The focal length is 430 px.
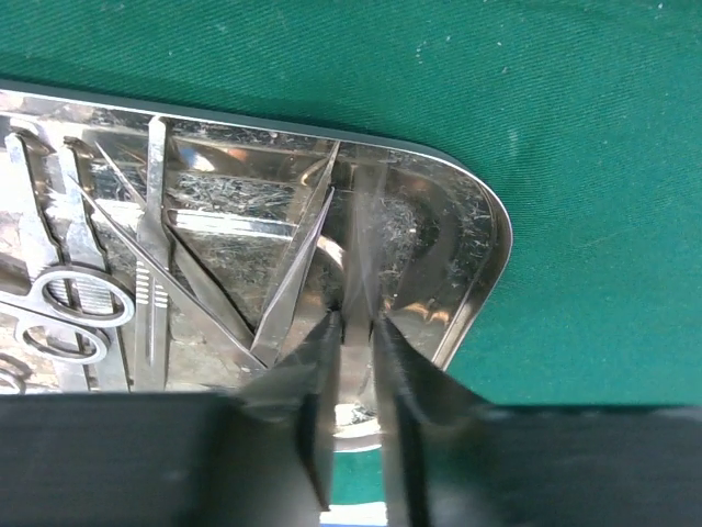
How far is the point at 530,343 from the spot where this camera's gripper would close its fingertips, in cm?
6.7

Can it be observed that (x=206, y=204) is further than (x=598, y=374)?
No

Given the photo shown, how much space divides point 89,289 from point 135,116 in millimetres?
66

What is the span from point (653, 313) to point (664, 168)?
6.5 cm

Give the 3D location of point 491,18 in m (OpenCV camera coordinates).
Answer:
(0.025, -0.049, 0.082)

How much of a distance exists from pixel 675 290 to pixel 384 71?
0.397 ft

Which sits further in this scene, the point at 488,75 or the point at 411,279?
the point at 411,279

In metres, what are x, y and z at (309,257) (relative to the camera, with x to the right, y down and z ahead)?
(-0.014, -0.004, 0.125)

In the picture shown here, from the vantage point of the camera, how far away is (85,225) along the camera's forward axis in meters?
0.118

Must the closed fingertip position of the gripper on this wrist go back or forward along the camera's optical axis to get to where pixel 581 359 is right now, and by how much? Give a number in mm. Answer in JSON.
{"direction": "forward", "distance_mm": 21}

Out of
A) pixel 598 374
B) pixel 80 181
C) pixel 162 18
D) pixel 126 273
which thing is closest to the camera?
pixel 162 18

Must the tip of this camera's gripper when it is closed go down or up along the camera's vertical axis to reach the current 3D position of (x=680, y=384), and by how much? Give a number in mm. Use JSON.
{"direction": "down", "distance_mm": 32}

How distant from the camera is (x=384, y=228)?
0.119m

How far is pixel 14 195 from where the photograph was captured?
0.361ft

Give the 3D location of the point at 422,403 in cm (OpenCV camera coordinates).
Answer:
(1.0, 2.2, 7.1)

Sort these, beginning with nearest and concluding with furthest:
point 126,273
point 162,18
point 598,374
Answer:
point 162,18 → point 126,273 → point 598,374

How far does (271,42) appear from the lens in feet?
0.279

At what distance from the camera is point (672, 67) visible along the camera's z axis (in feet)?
0.293

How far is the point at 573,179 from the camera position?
109mm

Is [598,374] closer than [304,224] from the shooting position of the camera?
No

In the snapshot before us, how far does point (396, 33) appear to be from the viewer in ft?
0.276

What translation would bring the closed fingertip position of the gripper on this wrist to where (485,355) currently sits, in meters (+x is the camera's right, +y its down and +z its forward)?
(0.050, 0.015, 0.017)

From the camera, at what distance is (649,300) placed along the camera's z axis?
0.473 ft

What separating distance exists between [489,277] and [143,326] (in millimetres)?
117

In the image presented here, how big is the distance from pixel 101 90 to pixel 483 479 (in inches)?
4.08

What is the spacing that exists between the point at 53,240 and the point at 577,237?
15.0cm

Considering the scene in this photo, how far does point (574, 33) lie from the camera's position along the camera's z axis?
8.4cm
